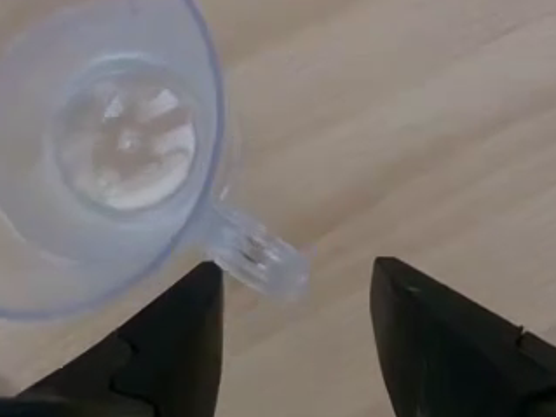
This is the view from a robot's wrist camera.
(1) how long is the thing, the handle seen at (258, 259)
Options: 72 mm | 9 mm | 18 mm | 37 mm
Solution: 37 mm
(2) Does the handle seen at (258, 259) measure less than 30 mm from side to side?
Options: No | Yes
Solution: Yes
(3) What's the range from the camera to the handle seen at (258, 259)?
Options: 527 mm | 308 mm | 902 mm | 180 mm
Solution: 180 mm
